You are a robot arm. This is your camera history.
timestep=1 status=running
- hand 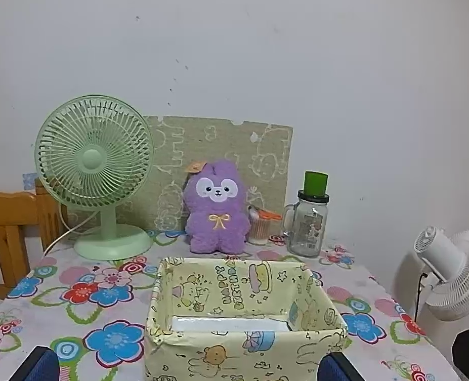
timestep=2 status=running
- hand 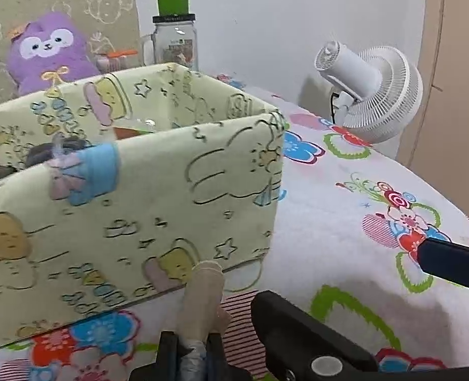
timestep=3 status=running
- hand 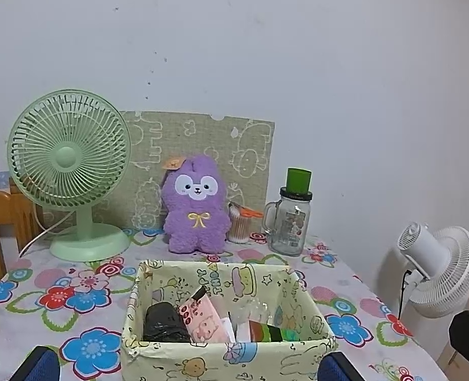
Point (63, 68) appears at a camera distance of 24.0 inches.
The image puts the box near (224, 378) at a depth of 9.3 inches.
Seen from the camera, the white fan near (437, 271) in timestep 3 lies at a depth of 28.9 inches.
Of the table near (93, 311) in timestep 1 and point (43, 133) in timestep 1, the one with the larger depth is point (43, 133) in timestep 1.
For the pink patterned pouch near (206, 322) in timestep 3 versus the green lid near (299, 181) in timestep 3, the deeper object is the green lid.
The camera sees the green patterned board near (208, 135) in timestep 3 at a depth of 28.6 inches.
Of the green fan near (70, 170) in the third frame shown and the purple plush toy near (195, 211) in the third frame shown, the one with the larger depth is the purple plush toy.
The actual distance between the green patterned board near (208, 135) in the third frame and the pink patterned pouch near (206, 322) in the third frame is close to 19.9 inches.
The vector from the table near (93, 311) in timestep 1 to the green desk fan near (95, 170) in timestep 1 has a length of 9.4 inches.
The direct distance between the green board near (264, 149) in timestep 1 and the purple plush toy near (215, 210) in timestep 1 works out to 8.6 inches.
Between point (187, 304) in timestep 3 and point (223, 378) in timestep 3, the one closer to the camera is point (223, 378) in timestep 3.
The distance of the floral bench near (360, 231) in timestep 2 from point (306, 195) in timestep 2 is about 2.2 inches.
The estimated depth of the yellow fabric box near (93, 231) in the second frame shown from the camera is 4.6 inches.
